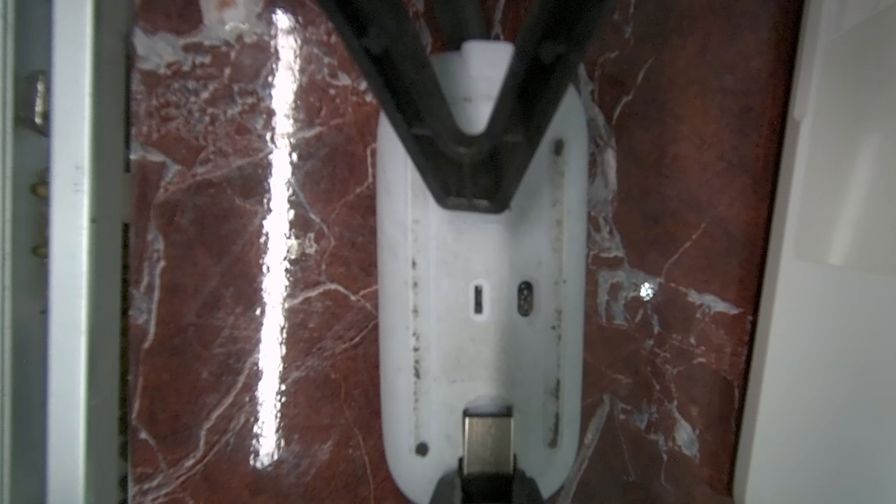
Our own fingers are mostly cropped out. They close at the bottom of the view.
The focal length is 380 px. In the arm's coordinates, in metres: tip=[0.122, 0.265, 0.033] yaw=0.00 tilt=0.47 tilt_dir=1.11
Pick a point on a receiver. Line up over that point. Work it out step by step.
Receiver: pixel (487, 445)
Spot straight below the gripper: (487, 496)
Error right in the picture ≈ 0.000 m
Error up in the picture ≈ 0.014 m
Picture right, in the arm's axes = (cos(yaw), sin(yaw)) = (cos(0.00), sin(0.00)) = (1.000, 0.000)
Picture up, in the arm's axes = (-sin(yaw), cos(yaw)) = (0.000, 1.000)
Move = error right × picture right + error up × picture up = 0.000 × (1.000, 0.000) + 0.014 × (0.000, 1.000) = (0.000, 0.014) m
New position = tip + move = (0.122, 0.265) + (0.000, 0.014) = (0.122, 0.279) m
Distance to move = √(0.000² + 0.014²) = 0.014 m
Lined up to begin with (within 0.02 m)? 0.014 < 0.02, so yes
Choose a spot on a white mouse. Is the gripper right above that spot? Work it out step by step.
White mouse: pixel (480, 308)
Spot straight below the gripper: (487, 496)
Error right in the picture ≈ -0.002 m
Error up in the picture ≈ 0.044 m
Picture right, in the arm's axes = (cos(yaw), sin(yaw)) = (cos(0.00), sin(0.00)) = (1.000, 0.000)
Picture up, in the arm's axes = (-sin(yaw), cos(yaw)) = (0.000, 1.000)
Move = error right × picture right + error up × picture up = -0.002 × (1.000, 0.000) + 0.044 × (0.000, 1.000) = (-0.002, 0.044) m
New position = tip + move = (0.122, 0.265) + (-0.002, 0.044) = (0.120, 0.309) m
Distance to move = √((-0.002)² + 0.044²) = 0.044 m
Lined up (within 0.02 m)? 0.044 ≥ 0.02, so no
